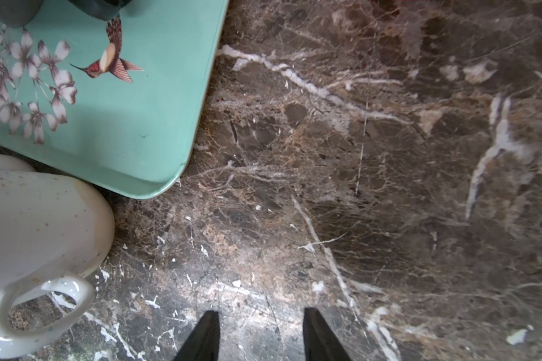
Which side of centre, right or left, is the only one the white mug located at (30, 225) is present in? left
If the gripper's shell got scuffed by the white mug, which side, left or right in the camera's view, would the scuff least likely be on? right
